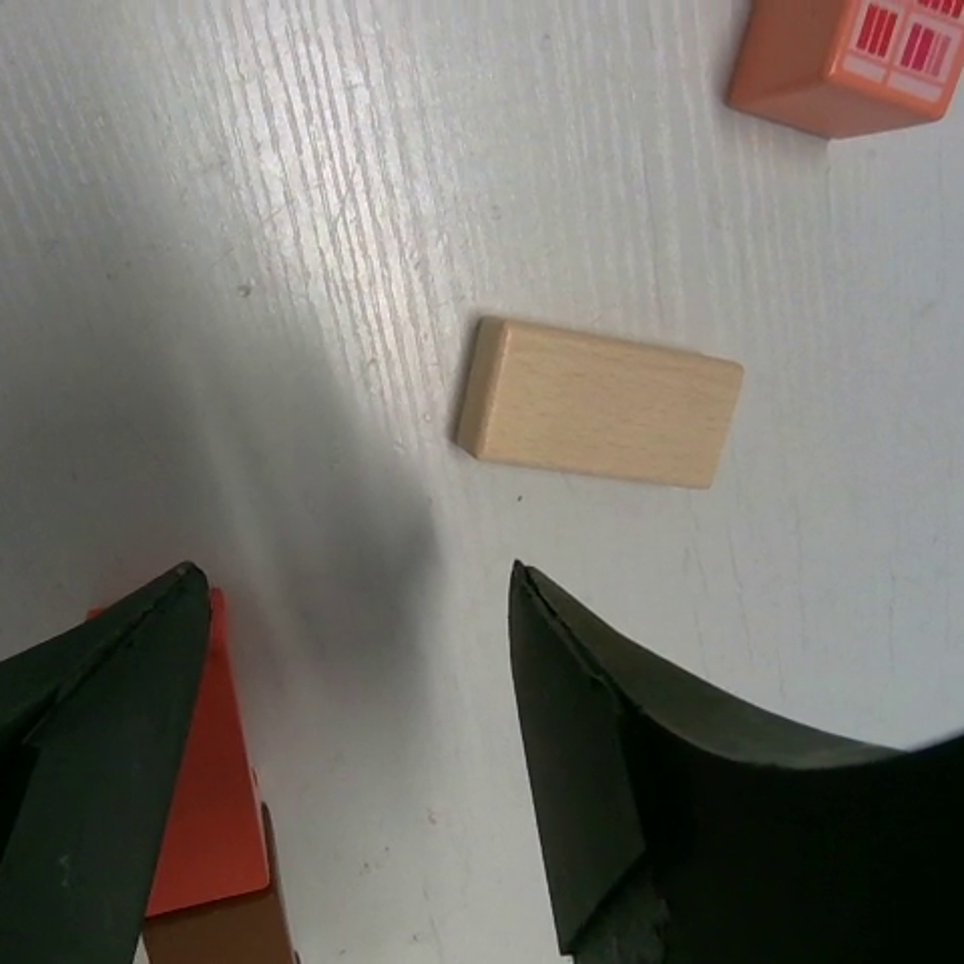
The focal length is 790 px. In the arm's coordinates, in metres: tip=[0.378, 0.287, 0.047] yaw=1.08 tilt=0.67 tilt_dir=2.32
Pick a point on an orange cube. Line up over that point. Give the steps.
Orange cube: pixel (828, 69)
Going straight down, the gripper lands at: (328, 532)
Gap right in the image ≈ 0.089 m
Gap up in the image ≈ 0.095 m
Image right, in the arm's axes = (cos(yaw), sin(yaw)) = (cos(1.08), sin(1.08)) = (0.471, 0.882)
Image up, in the arm's axes = (-sin(yaw), cos(yaw)) = (-0.882, 0.471)
Move = gap right × image right + gap up × image up = 0.089 × (0.471, 0.882) + 0.095 × (-0.882, 0.471) = (-0.042, 0.123) m
Goal = tip + move = (0.378, 0.287) + (-0.042, 0.123) = (0.336, 0.410) m
Length of the move = √((-0.042)² + 0.123²) = 0.130 m
Already lined up (within 0.02 m)? 0.130 ≥ 0.02, so no
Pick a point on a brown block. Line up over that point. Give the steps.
Brown block: pixel (557, 400)
Going straight down, the gripper lands at: (328, 532)
Gap right in the image ≈ 0.047 m
Gap up in the image ≈ 0.032 m
Image right, in the arm's axes = (cos(yaw), sin(yaw)) = (cos(1.08), sin(1.08)) = (0.471, 0.882)
Image up, in the arm's axes = (-sin(yaw), cos(yaw)) = (-0.882, 0.471)
Move = gap right × image right + gap up × image up = 0.047 × (0.471, 0.882) + 0.032 × (-0.882, 0.471) = (-0.006, 0.057) m
Goal = tip + move = (0.378, 0.287) + (-0.006, 0.057) = (0.372, 0.344) m
Length of the move = √((-0.006)² + 0.057²) = 0.057 m
Already lined up (within 0.02 m)? 0.057 ≥ 0.02, so no
